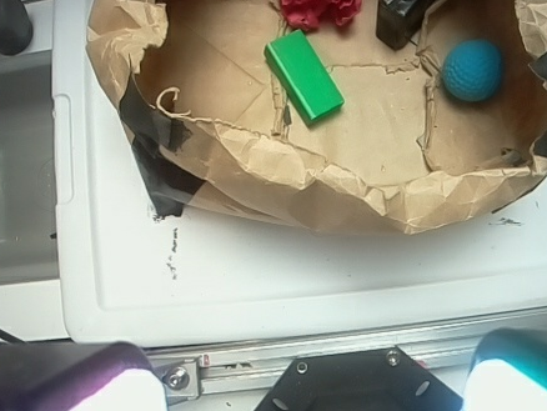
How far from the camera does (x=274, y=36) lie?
0.938ft

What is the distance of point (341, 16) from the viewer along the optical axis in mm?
278

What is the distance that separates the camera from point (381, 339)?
0.861ft

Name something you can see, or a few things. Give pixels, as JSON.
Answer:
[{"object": "paper nest", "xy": [296, 173]}, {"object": "white lid", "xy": [335, 271]}, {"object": "black box", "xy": [409, 1]}, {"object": "blue ball", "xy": [472, 70]}, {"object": "green block", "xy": [304, 75]}]

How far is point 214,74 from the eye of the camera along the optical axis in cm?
28.4

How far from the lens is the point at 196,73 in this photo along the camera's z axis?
0.28 m

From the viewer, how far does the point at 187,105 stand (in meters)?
0.28

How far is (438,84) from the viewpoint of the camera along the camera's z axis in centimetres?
27.0
